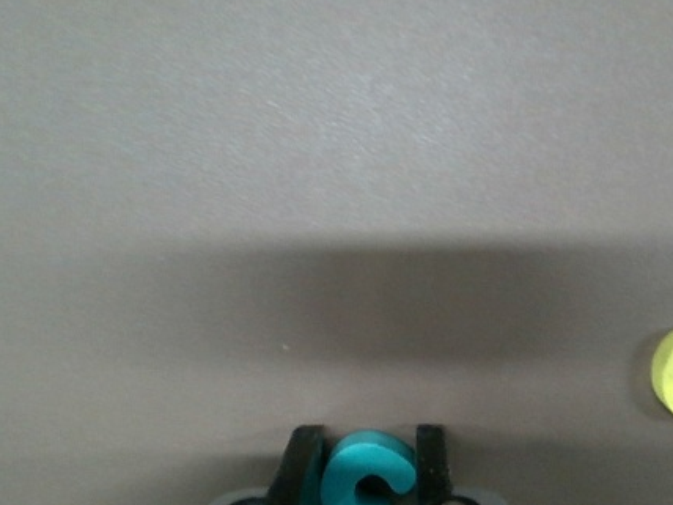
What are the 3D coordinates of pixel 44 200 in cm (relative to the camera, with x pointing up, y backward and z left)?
(1.3, -16.2, 7.3)

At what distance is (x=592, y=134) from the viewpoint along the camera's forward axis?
5.66 inches

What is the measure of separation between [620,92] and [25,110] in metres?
0.148

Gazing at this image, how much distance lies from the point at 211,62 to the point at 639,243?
0.379ft

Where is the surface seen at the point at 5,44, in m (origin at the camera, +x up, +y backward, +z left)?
(0.052, -0.159, 0.082)

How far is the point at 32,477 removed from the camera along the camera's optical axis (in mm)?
169

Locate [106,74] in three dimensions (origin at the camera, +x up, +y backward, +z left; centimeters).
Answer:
(4.4, -15.7, 5.7)

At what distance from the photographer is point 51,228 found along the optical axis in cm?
16.2

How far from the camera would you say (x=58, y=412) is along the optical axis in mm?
166

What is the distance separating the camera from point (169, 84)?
0.508 feet

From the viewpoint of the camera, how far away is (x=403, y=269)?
15.2 cm

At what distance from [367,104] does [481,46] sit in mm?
32

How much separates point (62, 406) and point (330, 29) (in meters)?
0.118

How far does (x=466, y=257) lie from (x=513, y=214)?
0.62 inches

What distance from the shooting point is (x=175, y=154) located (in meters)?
0.156

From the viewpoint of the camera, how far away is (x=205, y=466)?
0.163 m

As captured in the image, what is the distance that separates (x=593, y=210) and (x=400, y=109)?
0.178 feet

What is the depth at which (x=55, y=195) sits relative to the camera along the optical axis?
16.1 cm
